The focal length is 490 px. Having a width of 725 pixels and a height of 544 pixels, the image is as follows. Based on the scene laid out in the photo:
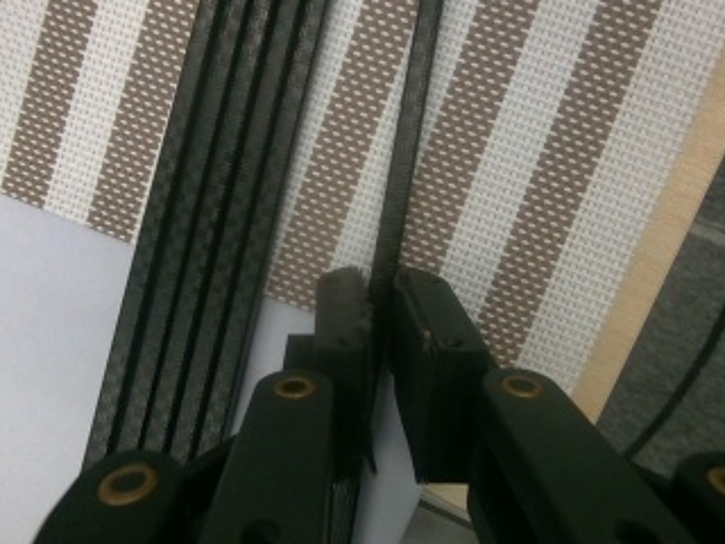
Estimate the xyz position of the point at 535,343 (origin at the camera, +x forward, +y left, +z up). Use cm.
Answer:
(11.0, -3.8, -1.6)

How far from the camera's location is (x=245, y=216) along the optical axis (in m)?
0.104

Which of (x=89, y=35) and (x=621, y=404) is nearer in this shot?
(x=89, y=35)

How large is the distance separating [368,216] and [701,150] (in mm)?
85

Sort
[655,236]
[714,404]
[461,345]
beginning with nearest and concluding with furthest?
[461,345]
[655,236]
[714,404]

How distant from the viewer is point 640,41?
10.3cm

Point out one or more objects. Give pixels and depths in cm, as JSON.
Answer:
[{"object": "single black chopstick", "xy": [408, 137], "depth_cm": 10.5}]

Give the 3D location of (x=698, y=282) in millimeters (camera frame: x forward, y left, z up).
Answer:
(740, -486, -15)

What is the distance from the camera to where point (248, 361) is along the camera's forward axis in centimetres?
11.3

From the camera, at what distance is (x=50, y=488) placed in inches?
4.65

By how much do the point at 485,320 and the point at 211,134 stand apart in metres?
0.072

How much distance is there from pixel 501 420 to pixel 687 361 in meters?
0.840

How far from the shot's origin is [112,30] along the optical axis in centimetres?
10.7

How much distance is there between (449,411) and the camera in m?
0.073

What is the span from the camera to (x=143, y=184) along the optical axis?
11.0cm

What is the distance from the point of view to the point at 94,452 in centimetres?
11.3

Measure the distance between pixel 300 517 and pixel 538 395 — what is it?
36 mm
